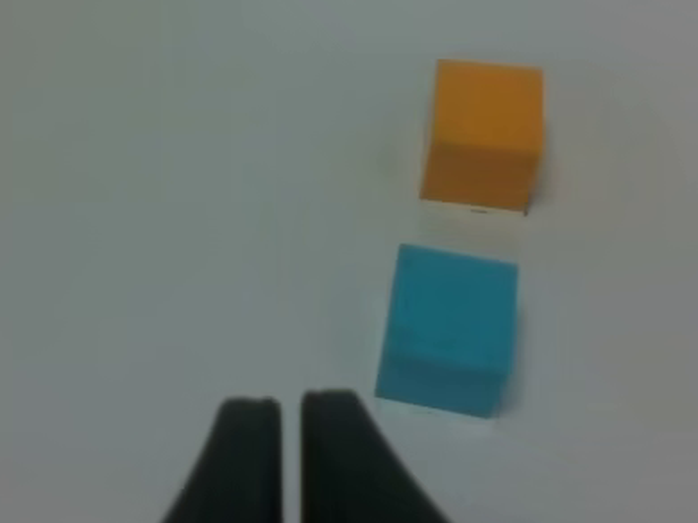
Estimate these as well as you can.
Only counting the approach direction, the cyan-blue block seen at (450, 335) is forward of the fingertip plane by 21 centimeters.
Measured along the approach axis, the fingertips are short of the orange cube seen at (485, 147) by 27 centimeters.
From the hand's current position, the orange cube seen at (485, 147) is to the right.
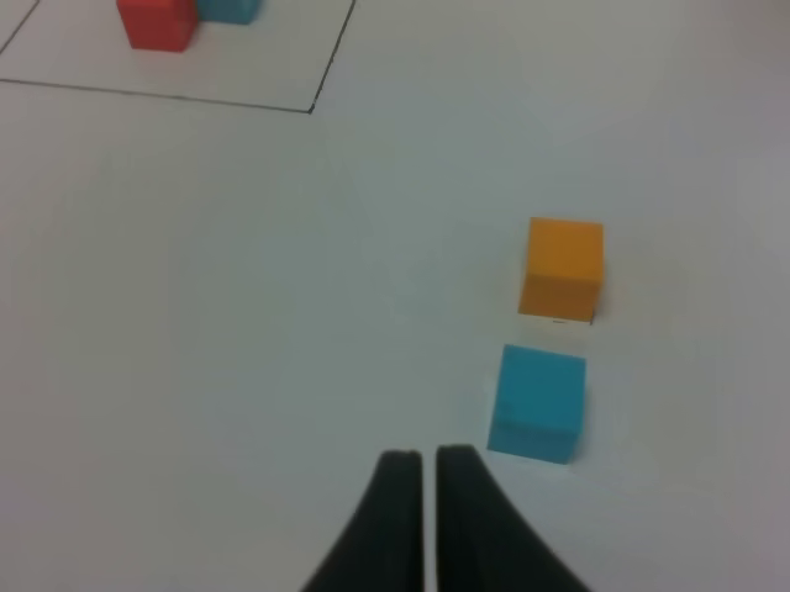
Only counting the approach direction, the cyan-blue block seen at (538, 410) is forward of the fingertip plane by 20 centimeters.
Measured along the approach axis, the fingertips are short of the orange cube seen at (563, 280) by 27 centimeters.
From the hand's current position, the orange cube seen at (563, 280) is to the right.
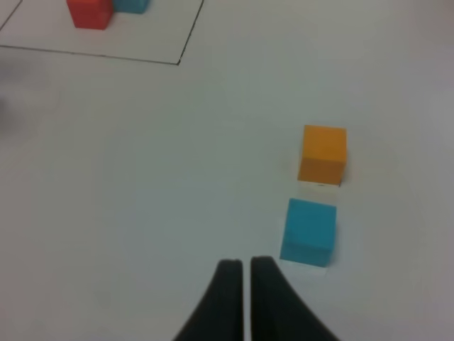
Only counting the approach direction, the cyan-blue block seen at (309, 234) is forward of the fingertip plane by 21 centimeters.
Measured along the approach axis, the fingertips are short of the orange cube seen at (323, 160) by 27 centimeters.
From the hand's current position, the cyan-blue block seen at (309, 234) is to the right.
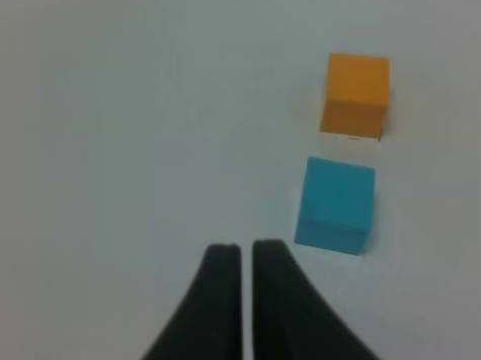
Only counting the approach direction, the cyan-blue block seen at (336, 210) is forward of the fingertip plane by 20 centimeters.
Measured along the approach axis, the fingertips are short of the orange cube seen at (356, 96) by 27 centimeters.
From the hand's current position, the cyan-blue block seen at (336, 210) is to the right.
